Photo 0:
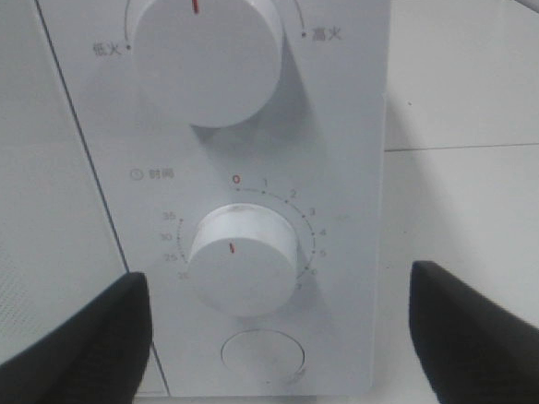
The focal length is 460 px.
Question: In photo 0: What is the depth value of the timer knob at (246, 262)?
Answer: Approx. 144 millimeters

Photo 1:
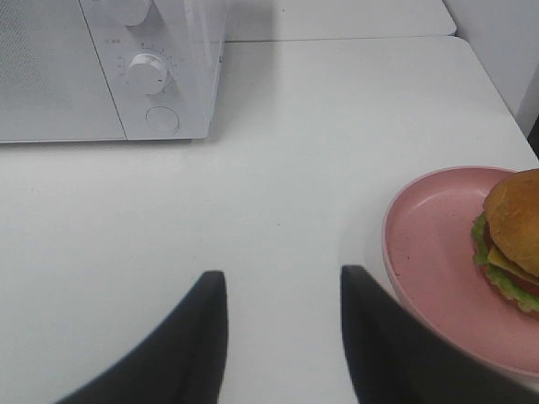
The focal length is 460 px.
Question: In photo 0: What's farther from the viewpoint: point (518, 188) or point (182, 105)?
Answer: Point (518, 188)

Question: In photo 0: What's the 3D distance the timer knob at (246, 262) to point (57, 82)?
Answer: Approx. 75 millimeters

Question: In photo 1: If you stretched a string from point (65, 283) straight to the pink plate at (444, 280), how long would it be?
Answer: Approx. 332 millimeters

